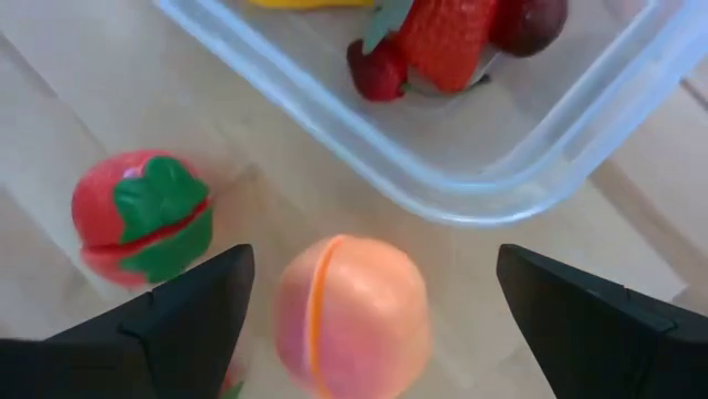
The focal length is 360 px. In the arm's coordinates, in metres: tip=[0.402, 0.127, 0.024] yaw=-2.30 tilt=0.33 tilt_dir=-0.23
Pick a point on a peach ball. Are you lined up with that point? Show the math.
Peach ball: pixel (353, 316)
Where the gripper would land: (386, 258)
Gap right in the image ≈ -0.009 m
Gap up in the image ≈ -0.014 m
Image right, in the arm's axes = (cos(yaw), sin(yaw)) = (cos(-2.30), sin(-2.30)) = (-0.666, -0.746)
Image up, in the arm's axes = (-sin(yaw), cos(yaw)) = (0.746, -0.666)
Move = gap right * image right + gap up * image up = -0.009 * (-0.666, -0.746) + (-0.014) * (0.746, -0.666) = (-0.004, 0.016) m
Goal = tip + move = (0.402, 0.127) + (-0.004, 0.016) = (0.398, 0.143) m
Length of the move = sqrt((-0.004)^2 + 0.016^2) = 0.016 m
Lined up (within 0.02 m)? 0.016 < 0.02, so yes
